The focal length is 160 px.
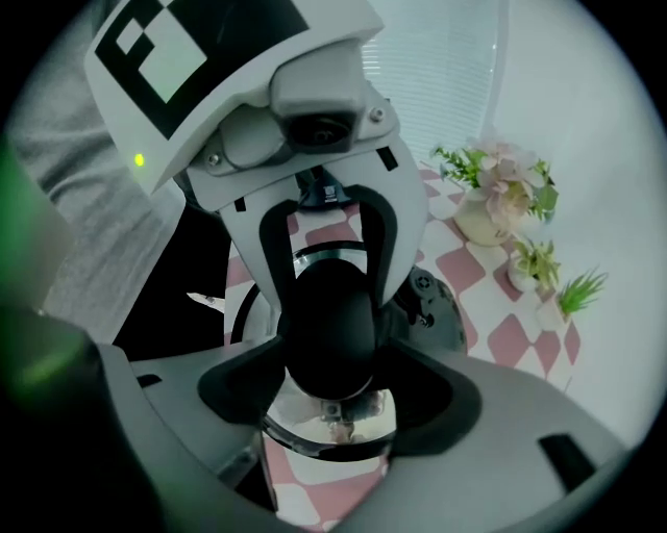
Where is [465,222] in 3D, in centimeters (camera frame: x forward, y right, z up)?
(22.7, 23.2, 7.4)

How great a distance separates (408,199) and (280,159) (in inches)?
2.95

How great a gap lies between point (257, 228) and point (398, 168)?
94mm

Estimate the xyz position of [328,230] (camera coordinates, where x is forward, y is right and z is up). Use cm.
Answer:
(26.9, -0.9, 5.7)

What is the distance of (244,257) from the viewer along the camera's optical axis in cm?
10.5

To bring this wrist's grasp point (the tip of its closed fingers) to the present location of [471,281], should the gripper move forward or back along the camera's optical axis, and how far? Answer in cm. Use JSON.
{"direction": "forward", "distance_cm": 8.1}

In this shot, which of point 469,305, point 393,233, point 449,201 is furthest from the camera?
point 449,201

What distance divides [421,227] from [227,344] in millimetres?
249

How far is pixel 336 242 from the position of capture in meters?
0.20

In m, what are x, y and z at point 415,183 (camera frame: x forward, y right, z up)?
(0.082, 0.048, 0.048)

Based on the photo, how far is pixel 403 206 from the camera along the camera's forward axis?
0.289ft

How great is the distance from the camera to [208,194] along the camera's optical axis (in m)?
0.08

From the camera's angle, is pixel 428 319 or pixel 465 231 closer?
pixel 428 319

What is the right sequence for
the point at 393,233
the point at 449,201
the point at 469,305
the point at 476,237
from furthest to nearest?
1. the point at 449,201
2. the point at 476,237
3. the point at 469,305
4. the point at 393,233

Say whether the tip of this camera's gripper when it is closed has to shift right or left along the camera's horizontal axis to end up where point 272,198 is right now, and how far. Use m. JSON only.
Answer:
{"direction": "left", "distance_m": 0.030}

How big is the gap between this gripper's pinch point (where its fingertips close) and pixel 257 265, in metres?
0.07

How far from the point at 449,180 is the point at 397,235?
447mm

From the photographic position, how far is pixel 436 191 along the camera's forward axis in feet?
1.07

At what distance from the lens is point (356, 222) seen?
0.895 feet

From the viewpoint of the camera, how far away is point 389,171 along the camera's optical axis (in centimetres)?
7.9

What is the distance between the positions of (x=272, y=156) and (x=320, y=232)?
0.669 ft

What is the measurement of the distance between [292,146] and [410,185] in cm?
6.8

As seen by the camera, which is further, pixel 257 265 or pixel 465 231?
pixel 465 231

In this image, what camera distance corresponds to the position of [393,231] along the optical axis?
0.10 meters

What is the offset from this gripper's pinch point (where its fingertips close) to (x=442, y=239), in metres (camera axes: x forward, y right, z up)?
(0.131, 0.193, 0.094)

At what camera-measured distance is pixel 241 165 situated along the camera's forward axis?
0.06 meters

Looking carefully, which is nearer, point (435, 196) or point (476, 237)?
point (476, 237)
